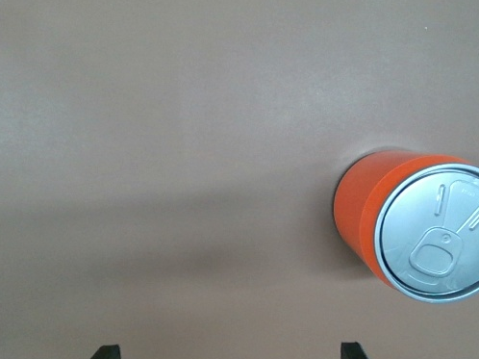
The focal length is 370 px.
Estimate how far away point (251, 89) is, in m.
0.589
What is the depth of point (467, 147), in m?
0.600
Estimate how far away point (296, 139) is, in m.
0.604
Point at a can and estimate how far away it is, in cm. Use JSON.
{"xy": [430, 220], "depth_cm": 42.2}
